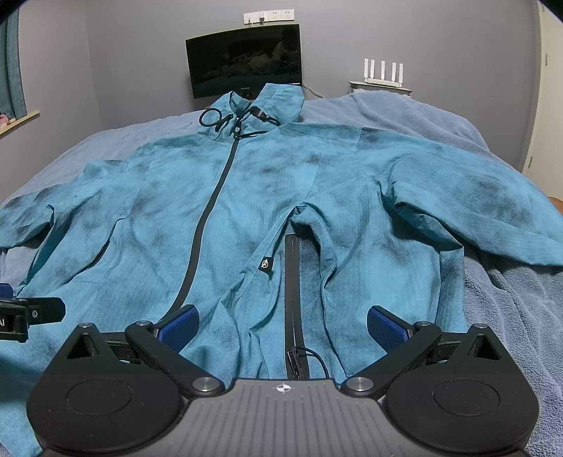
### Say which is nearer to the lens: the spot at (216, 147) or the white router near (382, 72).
The spot at (216, 147).

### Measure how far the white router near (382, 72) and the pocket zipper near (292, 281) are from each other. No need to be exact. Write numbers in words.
One thousand eight hundred seventy-five millimetres.

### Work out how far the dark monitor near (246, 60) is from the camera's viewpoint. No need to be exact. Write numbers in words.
One thousand four hundred twenty-eight millimetres.

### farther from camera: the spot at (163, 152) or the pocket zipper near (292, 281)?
The spot at (163, 152).

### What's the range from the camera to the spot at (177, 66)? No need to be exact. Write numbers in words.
One thousand five hundred forty-seven millimetres.

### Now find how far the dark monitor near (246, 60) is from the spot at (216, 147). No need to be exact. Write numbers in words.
One thousand three hundred thirty millimetres.

